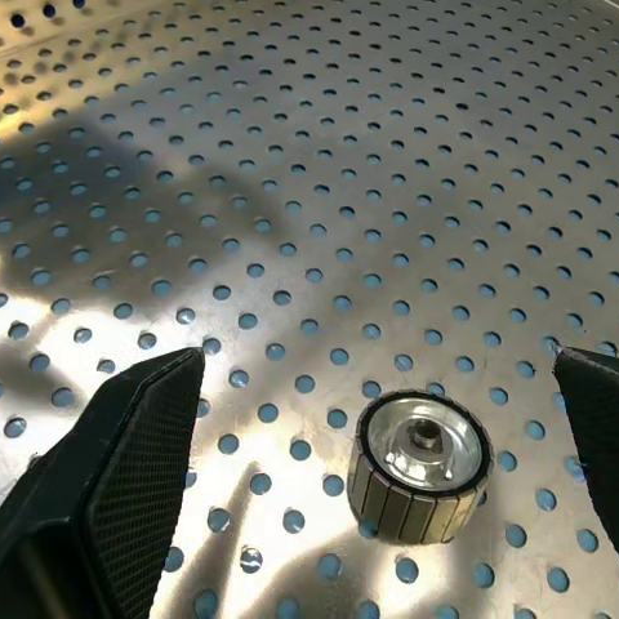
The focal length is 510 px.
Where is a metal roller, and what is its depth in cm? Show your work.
Position in the image: (422, 454)
Opposite edges: (400, 540), (437, 395)
Span in the image = sqrt((437 - 400)^2 + (540 - 395)^2) = 150 px
Real span: about 4.0 cm
Depth = focal length * real span / span in the image = 510 * 4.0 / 150 = 13.6 cm
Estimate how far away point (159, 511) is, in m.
0.08
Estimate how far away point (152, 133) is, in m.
0.22
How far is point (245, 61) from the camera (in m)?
0.25
